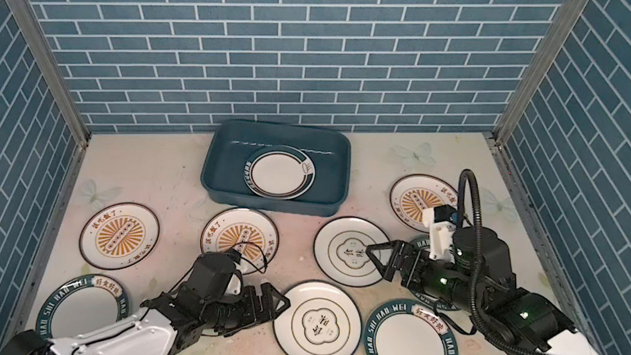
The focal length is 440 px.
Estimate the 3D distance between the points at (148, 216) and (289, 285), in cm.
38.2
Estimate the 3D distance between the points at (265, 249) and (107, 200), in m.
0.428
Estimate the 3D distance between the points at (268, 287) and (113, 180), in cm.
58.1
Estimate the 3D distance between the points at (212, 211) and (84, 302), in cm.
34.2
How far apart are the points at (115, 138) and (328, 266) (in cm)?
71.3
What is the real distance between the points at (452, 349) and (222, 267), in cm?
49.3
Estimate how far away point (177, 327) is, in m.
0.620
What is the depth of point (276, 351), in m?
0.866
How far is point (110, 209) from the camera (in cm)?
106.5
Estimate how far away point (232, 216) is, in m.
1.055
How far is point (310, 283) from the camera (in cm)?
94.1
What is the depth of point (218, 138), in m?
1.153
